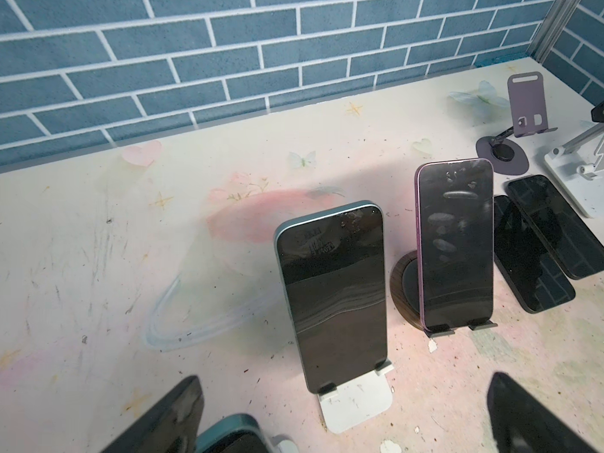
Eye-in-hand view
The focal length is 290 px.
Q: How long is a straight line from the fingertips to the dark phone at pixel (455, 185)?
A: The gap is 19.4 cm.
